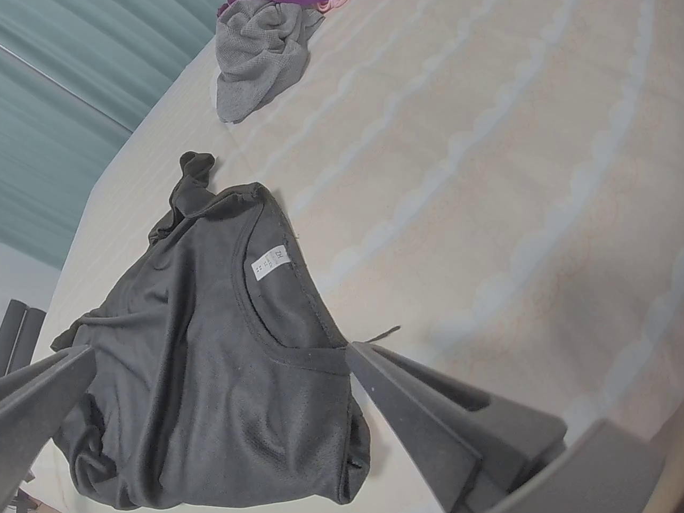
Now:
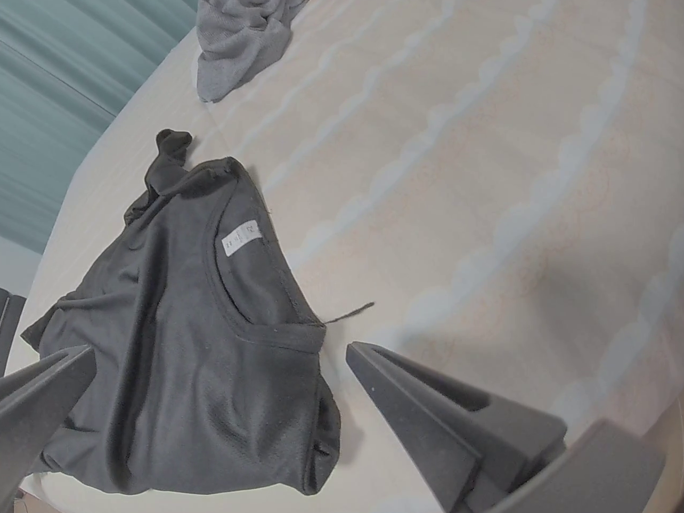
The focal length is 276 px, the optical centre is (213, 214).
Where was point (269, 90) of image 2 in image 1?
[290, 113]
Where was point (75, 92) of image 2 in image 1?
[91, 109]
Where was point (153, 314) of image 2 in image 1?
[183, 335]
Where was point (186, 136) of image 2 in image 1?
[209, 157]
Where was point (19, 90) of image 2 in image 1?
[36, 108]
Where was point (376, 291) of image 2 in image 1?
[402, 314]
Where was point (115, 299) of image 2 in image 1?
[142, 319]
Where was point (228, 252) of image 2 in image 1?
[258, 277]
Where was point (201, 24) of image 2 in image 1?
[220, 46]
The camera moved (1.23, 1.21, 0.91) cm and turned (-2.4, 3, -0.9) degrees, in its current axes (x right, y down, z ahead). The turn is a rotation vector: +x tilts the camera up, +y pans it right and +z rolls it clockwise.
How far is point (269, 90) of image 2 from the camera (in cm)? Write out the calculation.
Same point in image 1: (290, 113)
Lens distortion: too large to triangulate
Depth ≈ 30.4 cm
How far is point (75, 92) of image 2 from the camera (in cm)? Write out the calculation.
Same point in image 1: (91, 109)
Lens distortion: too large to triangulate
Depth ≈ 147.8 cm
